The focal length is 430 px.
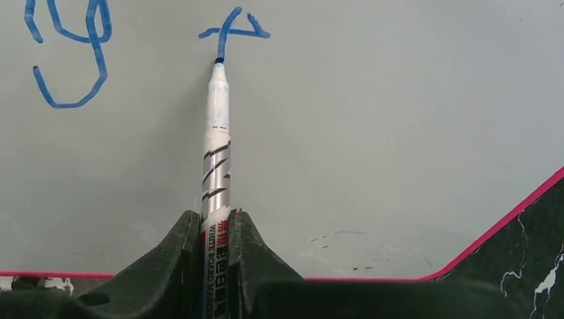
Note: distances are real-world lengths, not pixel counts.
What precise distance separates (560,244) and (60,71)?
461mm

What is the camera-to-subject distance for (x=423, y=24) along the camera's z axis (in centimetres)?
17.0

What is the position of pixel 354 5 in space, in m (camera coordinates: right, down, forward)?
(0.026, -0.056, 0.160)

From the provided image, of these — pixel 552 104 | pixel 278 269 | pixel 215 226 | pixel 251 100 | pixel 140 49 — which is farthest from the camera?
pixel 552 104

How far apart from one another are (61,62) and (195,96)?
0.179 feet

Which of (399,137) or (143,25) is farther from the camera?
(399,137)

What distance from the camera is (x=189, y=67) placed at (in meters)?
0.17

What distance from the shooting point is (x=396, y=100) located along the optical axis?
19.9 cm

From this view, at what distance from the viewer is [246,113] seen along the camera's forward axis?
19.2 cm

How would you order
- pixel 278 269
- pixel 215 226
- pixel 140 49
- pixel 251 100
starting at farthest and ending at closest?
1. pixel 251 100
2. pixel 140 49
3. pixel 215 226
4. pixel 278 269

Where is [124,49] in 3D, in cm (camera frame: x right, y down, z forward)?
(-6.0, -4.2, 15.9)

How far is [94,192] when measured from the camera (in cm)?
22.0

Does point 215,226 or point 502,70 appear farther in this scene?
point 502,70

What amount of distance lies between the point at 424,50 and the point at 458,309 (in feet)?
0.53

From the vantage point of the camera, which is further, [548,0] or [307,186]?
[307,186]

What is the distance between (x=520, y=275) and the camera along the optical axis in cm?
42.0

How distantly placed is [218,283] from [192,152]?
0.324ft

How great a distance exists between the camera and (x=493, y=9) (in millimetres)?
170

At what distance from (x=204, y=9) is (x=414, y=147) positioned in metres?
0.13

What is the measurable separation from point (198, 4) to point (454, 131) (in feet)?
0.46

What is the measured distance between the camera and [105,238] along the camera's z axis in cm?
25.6

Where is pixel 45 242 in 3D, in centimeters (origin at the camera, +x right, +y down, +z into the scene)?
(-14.8, 5.2, 25.1)

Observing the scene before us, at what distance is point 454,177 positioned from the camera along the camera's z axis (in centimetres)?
25.2
